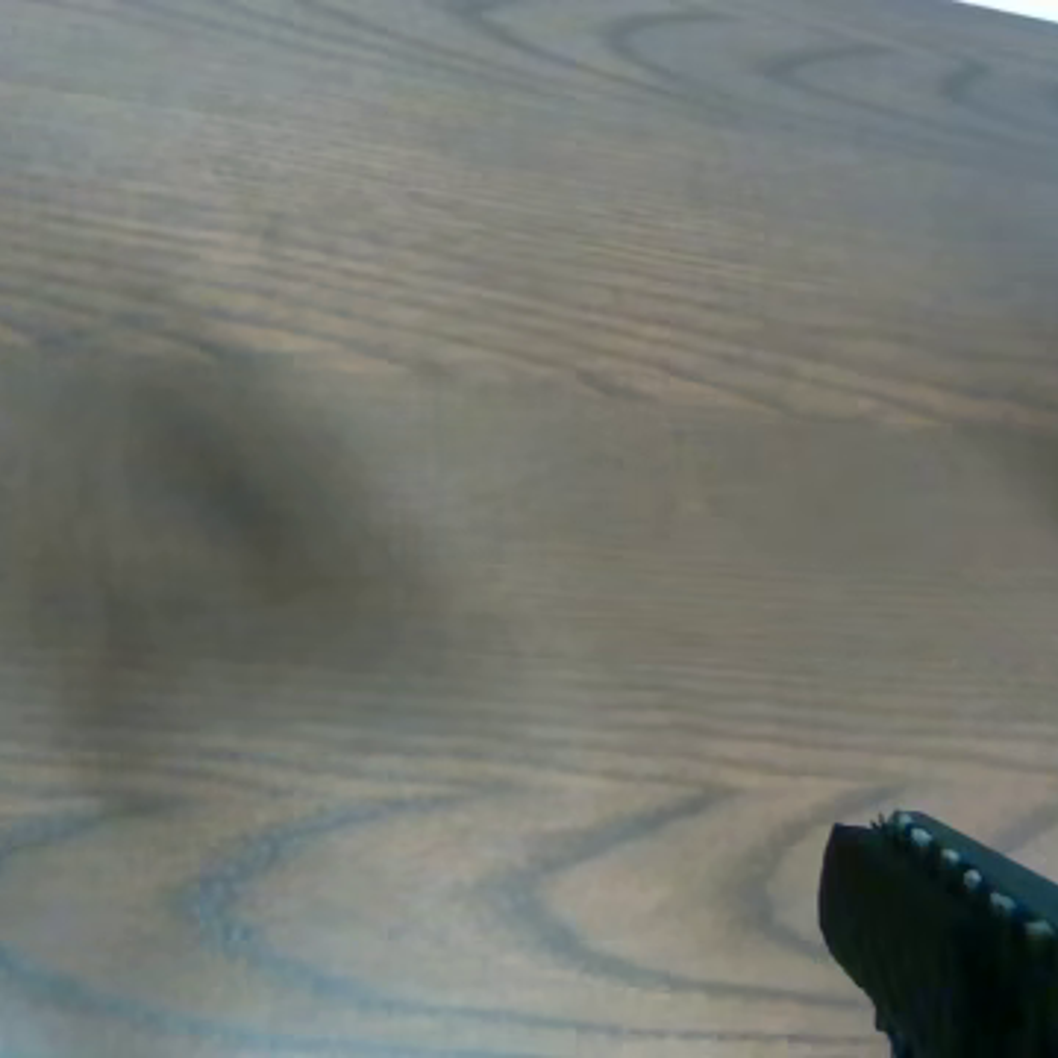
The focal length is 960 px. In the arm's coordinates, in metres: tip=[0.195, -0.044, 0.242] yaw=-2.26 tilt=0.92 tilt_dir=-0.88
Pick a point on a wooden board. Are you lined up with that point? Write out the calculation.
Wooden board: at (398, 465)
Where the gripper would land if lowered straight down: (206, 942)
Offset right in the picture ≈ 0.064 m
Offset up in the picture ≈ 0.187 m
Picture right, in the arm's axes = (cos(yaw), sin(yaw)) = (cos(-2.26), sin(-2.26)) = (-0.636, -0.772)
Picture up, in the arm's axes = (-sin(yaw), cos(yaw)) = (0.772, -0.636)
Move = offset right · picture right + offset up · picture up = 0.064 · (-0.636, -0.772) + 0.187 · (0.772, -0.636) = (0.104, -0.168) m
Target = tip + move = (0.195, -0.044) + (0.104, -0.168) = (0.299, -0.212) m
Distance to move = √(0.104² + (-0.168)²) = 0.198 m
Lined up (within 0.02 m)? 0.198 ≥ 0.02, so no
